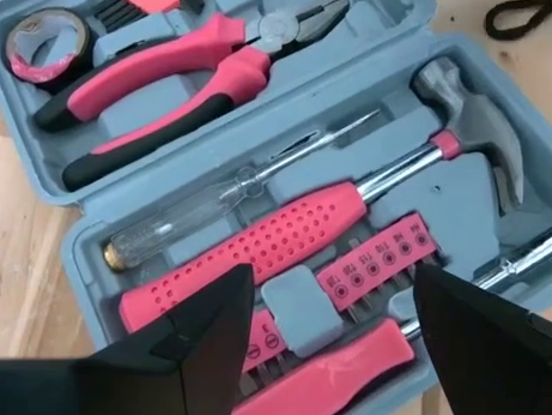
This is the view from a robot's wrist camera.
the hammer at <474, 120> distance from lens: 16 centimeters.
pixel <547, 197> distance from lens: 15 centimeters.
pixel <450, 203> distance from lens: 15 centimeters.
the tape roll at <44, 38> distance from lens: 20 centimeters.
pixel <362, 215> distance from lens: 16 centimeters.
